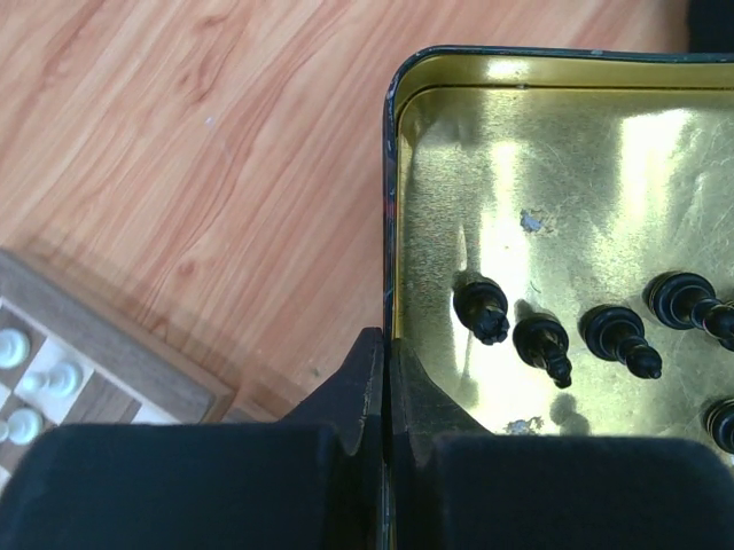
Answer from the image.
The distance from the camera to the spot at (14,461) comes out to 24 cm.
Checking the spot at (661,320) against the spot at (235,210), the one with less depth is the spot at (661,320).
In camera coordinates, the spot at (455,220) has a depth of 16 cm.
Between the spot at (430,242) and the spot at (268,295), the greater distance from the camera belongs to the spot at (268,295).
The spot at (16,299) has a depth from the camera of 25 cm.
The actual distance between the spot at (235,210) and the spot at (14,461) is close to 16 cm.
The spot at (661,320) and the spot at (455,220) are 8 cm apart.
